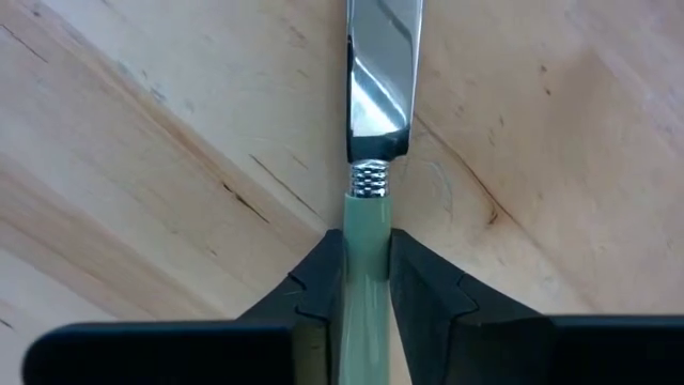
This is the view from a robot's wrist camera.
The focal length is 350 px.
From where the picture was taken, the knife at (376, 127) is about 7.6 centimeters away.
From where the picture was taken, point (130, 272) is about 8.6 centimeters away.
The estimated depth of point (677, 168) from the camera is 8.2 centimeters.
Taking depth into account, the knife at (376, 127) and point (130, 272) are 7.0 centimeters apart.
The estimated depth of point (262, 150) from the camera is 8.0 centimeters.
